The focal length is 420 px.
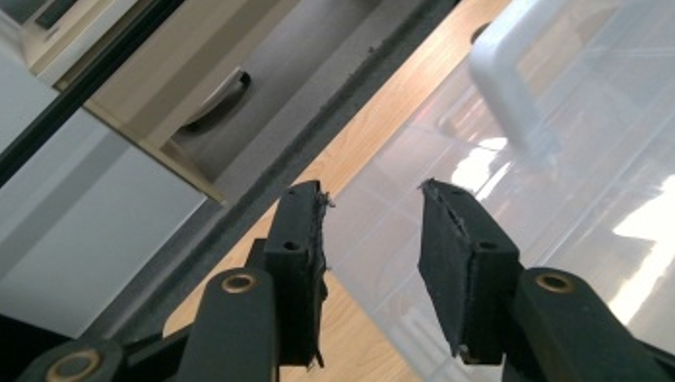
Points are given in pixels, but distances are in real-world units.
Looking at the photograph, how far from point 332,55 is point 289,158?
51.5 cm

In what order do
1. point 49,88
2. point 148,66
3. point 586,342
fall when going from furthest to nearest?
point 148,66 → point 49,88 → point 586,342

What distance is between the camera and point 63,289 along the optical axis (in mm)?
1371

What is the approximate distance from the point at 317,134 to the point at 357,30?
0.539 m

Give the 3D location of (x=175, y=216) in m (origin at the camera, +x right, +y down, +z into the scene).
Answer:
(-0.581, 0.090, 1.498)

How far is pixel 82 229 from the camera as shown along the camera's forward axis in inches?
52.19

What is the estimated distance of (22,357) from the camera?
114.1 cm

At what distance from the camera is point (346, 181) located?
0.505 m

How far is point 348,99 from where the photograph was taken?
1.564 metres

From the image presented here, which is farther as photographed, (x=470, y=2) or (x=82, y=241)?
(x=82, y=241)

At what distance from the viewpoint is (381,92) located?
0.563 metres

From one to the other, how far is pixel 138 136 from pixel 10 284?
1.948 feet

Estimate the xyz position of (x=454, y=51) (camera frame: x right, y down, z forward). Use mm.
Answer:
(148, -177, 536)

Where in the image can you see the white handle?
(499,70)

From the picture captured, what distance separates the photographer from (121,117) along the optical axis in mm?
1287

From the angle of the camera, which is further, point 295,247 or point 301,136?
point 301,136

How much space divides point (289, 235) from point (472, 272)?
34 mm

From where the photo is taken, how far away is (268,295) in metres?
0.068
